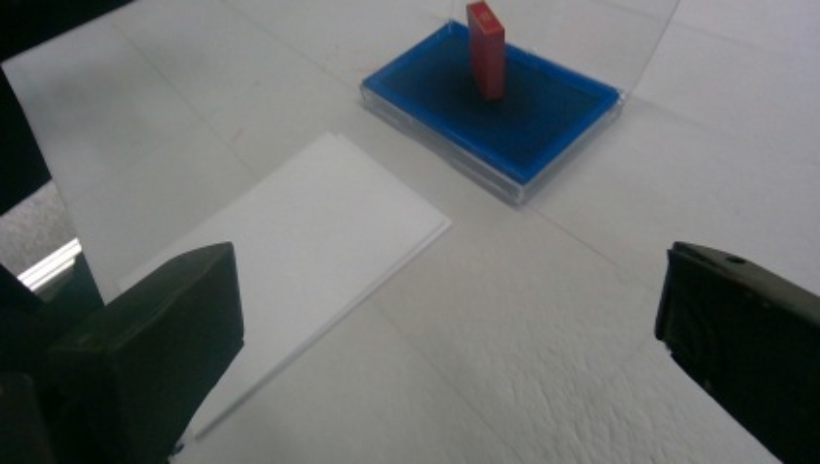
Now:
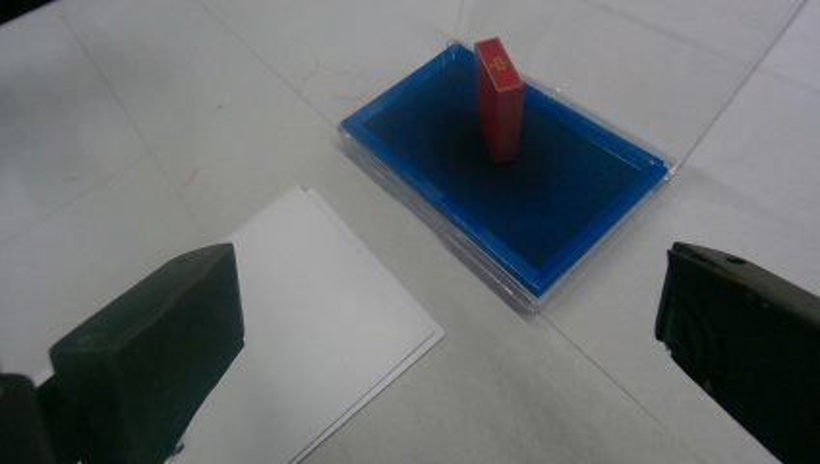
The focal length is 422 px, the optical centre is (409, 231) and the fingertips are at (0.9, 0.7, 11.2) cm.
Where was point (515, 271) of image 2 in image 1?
[504, 169]
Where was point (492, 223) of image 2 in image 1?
[486, 140]
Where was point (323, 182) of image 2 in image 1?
[349, 130]
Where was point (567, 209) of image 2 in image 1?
[543, 127]
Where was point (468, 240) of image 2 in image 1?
[468, 155]
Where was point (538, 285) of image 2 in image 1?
[523, 175]
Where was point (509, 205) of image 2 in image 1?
[499, 127]
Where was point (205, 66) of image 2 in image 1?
[243, 54]
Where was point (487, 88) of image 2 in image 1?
[477, 36]
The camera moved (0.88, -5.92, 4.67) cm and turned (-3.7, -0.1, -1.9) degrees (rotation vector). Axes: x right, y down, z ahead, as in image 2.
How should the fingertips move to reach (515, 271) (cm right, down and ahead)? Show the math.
In image 1: (504, 169)
Lens distortion: small
Without the rotation = (504, 169) rotated by (3.7, 0.1, 1.9) degrees = (508, 144)
Disparity in y = 144 - 271 = -127 px
Pixels from centre = 144 - 231 = -87 px
Depth = (focal length × move down - pixels from centre × move ahead) / disparity = (422 × (-5.92) - (-87) × 4.67) / (-127) = (-2498.24 - (-406.29)) / (-127) = -2091.95 / (-127) = 16.5 cm
Right of the camera = (x - centre x) × depth / focal length = (515 - 409) × 16.5 / 422 = 4.1 cm
Down from the camera = (y - centre y) × depth / focal length = (271 - 231) × 16.5 / 422 = 1.6 cm
Offset = (right, down, depth) - fingertips = (4.1, 1.6, 16.5) - (0.9, 0.7, 11.2) = (3.2, 0.9, 5.3) cm
Would closing now pinch that exact spot? no
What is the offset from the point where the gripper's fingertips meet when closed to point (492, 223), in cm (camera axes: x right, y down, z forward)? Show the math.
In image 1: (486, 140)
Lens distortion: small
Without the rotation = (486, 140) rotated by (3.7, 0.1, 1.9) degrees = (491, 114)
Disparity in y = 114 - 223 = -109 px
Pixels from centre = 114 - 231 = -117 px
Depth = (focal length × move down - pixels from centre × move ahead) / disparity = (422 × (-5.92) - (-117) × 4.67) / (-109) = (-2498.24 - (-546.39)) / (-109) = -1951.85 / (-109) = 17.9 cm
Right of the camera = (x - centre x) × depth / focal length = (492 - 409) × 17.9 / 422 = 3.5 cm
Down from the camera = (y - centre y) × depth / focal length = (223 - 231) × 17.9 / 422 = -0.3 cm
Offset = (right, down, depth) - fingertips = (3.5, -0.3, 17.9) - (0.9, 0.7, 11.2) = (2.6, -1.0, 6.7) cm
Would closing now pinch that exact spot? no
